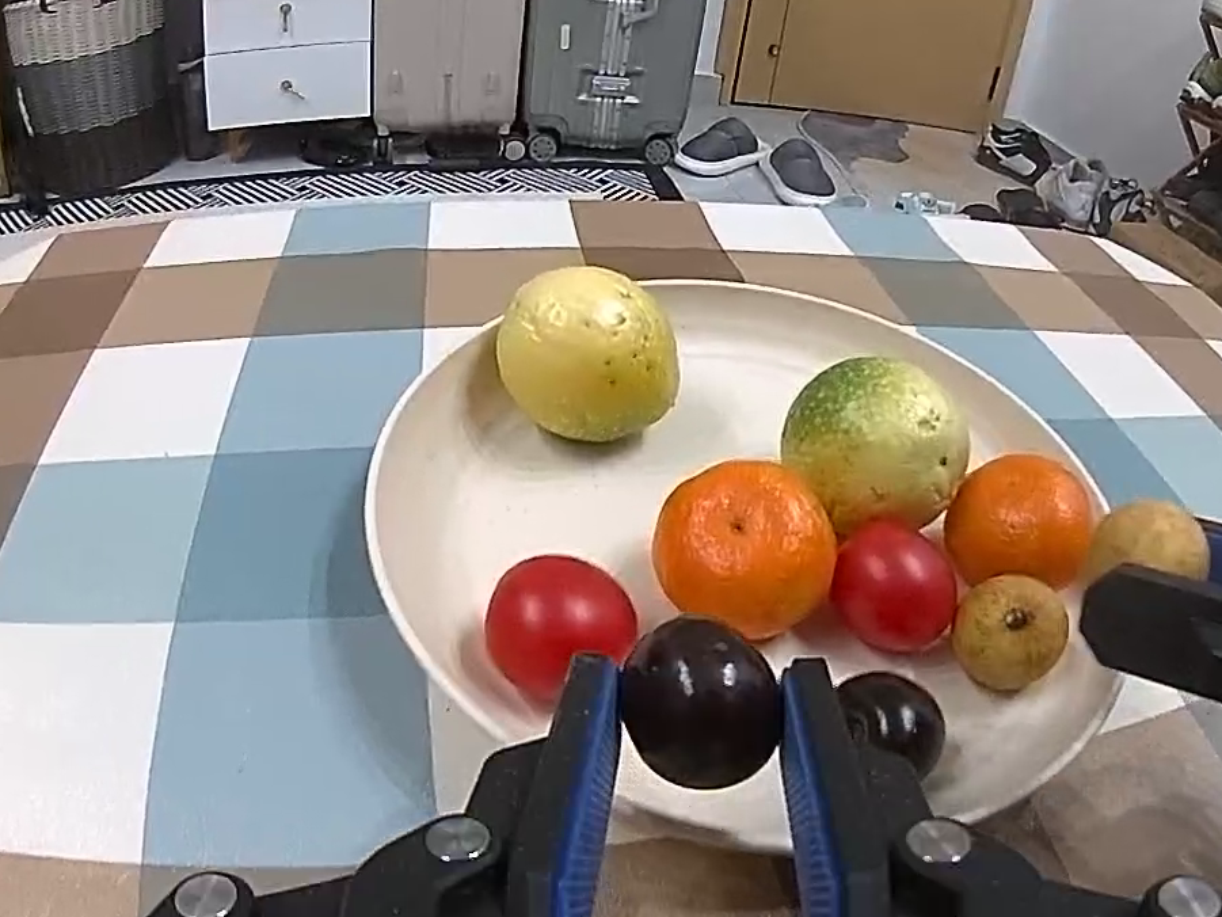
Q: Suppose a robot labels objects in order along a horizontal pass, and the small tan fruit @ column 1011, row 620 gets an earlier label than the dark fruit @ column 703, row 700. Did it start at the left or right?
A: right
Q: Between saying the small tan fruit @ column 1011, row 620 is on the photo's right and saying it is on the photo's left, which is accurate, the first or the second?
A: the first
